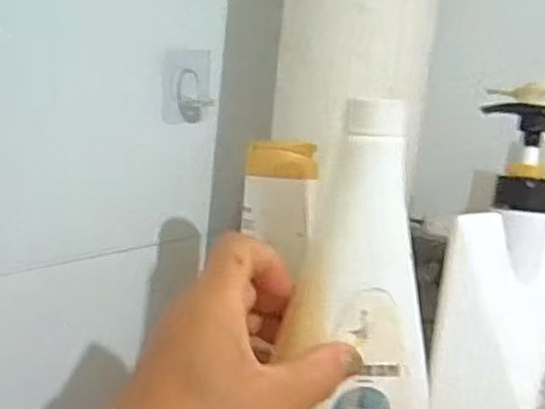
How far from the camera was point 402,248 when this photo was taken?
0.343 metres

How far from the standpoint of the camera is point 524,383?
1.239 feet

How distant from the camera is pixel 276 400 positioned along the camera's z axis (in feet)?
0.980

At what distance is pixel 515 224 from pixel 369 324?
0.348 feet

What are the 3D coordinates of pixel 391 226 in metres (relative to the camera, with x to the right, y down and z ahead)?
(0.057, 0.012, 0.340)

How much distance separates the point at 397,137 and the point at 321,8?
159 millimetres

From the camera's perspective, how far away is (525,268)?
38.4 cm

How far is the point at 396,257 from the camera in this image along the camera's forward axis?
34.2 centimetres

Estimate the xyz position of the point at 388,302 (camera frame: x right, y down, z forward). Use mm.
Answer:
(56, 50, 339)

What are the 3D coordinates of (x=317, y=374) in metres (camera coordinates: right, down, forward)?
(0.019, 0.081, 0.312)

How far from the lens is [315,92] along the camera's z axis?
1.516ft

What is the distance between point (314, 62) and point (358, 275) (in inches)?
7.20

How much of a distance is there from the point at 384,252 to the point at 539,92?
0.539 ft

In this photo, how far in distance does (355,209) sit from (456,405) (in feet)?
0.413

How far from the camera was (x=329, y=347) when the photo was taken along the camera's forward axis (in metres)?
0.319

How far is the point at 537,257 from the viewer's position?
1.268ft

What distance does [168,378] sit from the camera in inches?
11.22
